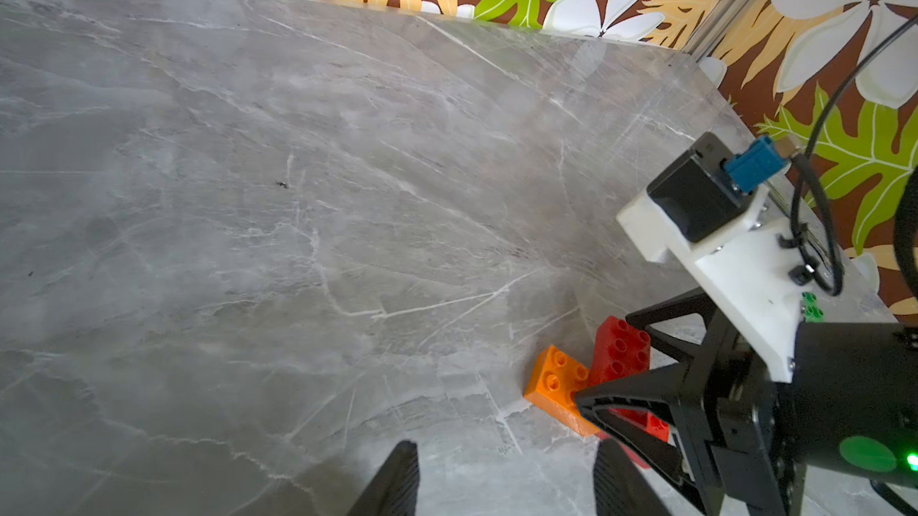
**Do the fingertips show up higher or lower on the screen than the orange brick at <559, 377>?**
Lower

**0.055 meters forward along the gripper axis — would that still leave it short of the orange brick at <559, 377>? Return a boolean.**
True

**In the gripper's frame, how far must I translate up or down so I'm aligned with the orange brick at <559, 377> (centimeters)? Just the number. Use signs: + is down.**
9.2

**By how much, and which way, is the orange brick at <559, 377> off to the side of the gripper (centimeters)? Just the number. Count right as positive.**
3.4

